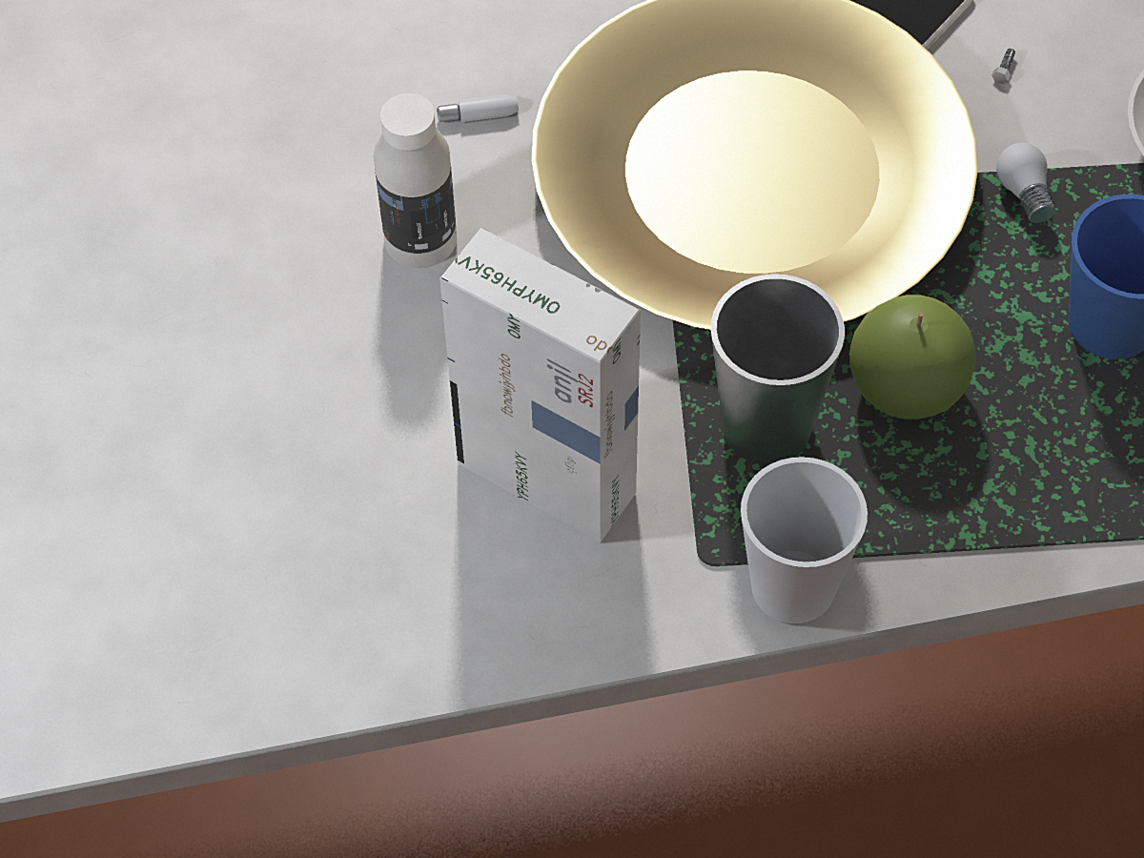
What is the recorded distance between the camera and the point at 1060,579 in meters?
1.338

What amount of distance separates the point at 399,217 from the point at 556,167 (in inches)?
4.26

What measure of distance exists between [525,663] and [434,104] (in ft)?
1.269

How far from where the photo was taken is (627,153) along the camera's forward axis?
1.485 m

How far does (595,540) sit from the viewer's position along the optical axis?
1.352 m

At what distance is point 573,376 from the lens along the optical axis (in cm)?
122.3

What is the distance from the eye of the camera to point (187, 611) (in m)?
1.333

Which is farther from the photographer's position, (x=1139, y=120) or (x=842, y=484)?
(x=1139, y=120)

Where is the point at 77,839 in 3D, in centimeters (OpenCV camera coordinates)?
(-40.6, 33.7, 202.1)

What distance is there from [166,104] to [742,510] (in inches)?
19.13

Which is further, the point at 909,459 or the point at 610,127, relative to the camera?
the point at 610,127

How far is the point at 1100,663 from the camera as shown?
2095 mm

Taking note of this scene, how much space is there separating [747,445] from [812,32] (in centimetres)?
30.5

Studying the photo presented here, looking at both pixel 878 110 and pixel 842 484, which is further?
pixel 878 110

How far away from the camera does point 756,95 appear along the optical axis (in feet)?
4.943

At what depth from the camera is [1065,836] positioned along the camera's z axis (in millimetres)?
2014

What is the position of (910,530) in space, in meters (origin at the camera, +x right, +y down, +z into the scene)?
(0.186, 0.056, 1.351)
